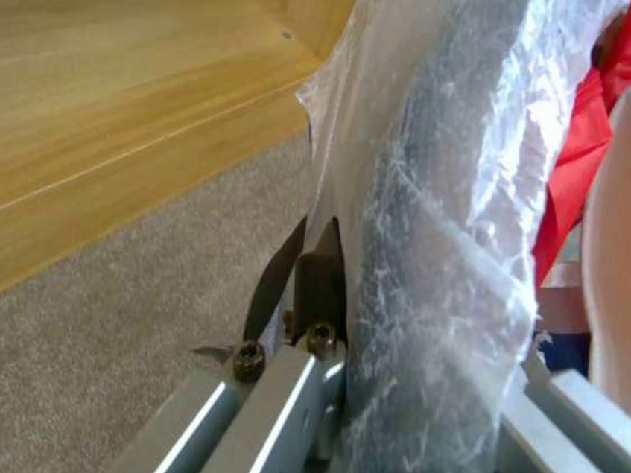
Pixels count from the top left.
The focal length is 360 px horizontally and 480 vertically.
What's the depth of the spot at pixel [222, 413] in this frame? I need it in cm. It's 8.5 cm away.
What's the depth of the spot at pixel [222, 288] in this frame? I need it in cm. It's 44.3 cm away.
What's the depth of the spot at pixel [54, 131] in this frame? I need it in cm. It's 35.8 cm away.
